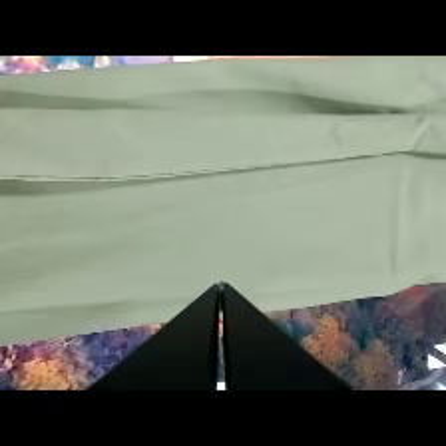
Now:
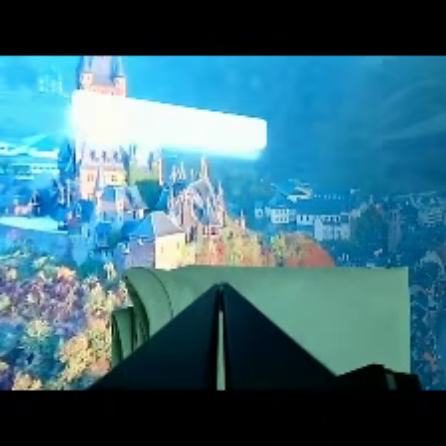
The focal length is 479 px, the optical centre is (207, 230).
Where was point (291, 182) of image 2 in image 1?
out of view
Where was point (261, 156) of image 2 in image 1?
out of view
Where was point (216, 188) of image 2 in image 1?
out of view
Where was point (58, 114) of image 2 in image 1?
out of view
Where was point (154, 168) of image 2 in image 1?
out of view
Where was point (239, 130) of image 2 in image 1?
out of view
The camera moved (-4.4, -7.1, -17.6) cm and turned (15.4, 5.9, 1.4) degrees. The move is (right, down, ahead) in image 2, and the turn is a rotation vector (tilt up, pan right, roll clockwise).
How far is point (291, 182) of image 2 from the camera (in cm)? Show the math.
Match in image 1: out of view, so can't triangulate
Depth by eye ≈ 50.2 cm
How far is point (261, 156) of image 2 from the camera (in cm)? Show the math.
Match in image 1: out of view, so can't triangulate
Depth by eye ≈ 48.7 cm
